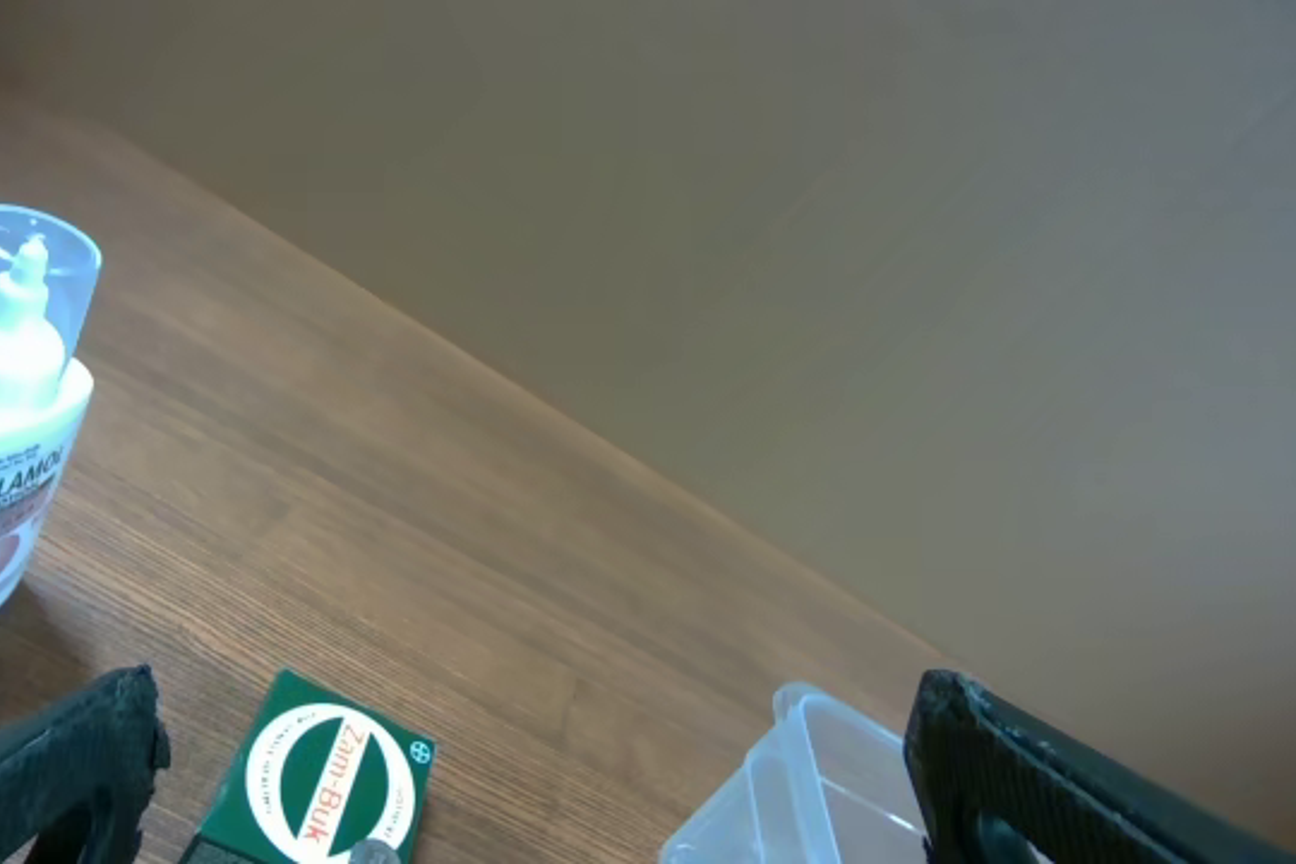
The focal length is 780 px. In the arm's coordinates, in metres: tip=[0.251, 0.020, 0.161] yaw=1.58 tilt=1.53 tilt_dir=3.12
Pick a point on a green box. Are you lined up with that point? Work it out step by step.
Green box: pixel (322, 790)
Where the gripper would land if it went straight down: below the image
Error right in the image ≈ 0.015 m
Error up in the image ≈ 0.086 m
Image right, in the arm's axes = (cos(yaw), sin(yaw)) = (cos(1.58), sin(1.58)) = (-0.009, 1.000)
Image up, in the arm's axes = (-sin(yaw), cos(yaw)) = (-1.000, -0.009)
Move = error right × image right + error up × image up = 0.015 × (-0.009, 1.000) + 0.086 × (-1.000, -0.009) = (-0.086, 0.014) m
Goal = tip + move = (0.251, 0.020) + (-0.086, 0.014) = (0.165, 0.034) m
Distance to move = √((-0.086)² + 0.014²) = 0.087 m
Lined up (within 0.02 m)? 0.087 ≥ 0.02, so no
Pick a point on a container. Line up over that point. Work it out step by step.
Container: pixel (817, 802)
Where the gripper would land if it went straight down: below the image
Error right in the image ≈ 0.150 m
Error up in the image ≈ 0.089 m
Image right, in the arm's axes = (cos(yaw), sin(yaw)) = (cos(1.58), sin(1.58)) = (-0.009, 1.000)
Image up, in the arm's axes = (-sin(yaw), cos(yaw)) = (-1.000, -0.009)
Move = error right × image right + error up × image up = 0.150 × (-0.009, 1.000) + 0.089 × (-1.000, -0.009) = (-0.090, 0.149) m
Goal = tip + move = (0.251, 0.020) + (-0.090, 0.149) = (0.161, 0.169) m
Distance to move = √((-0.090)² + 0.149²) = 0.174 m
Lined up to begin with (within 0.02 m)? 0.174 ≥ 0.02, so no
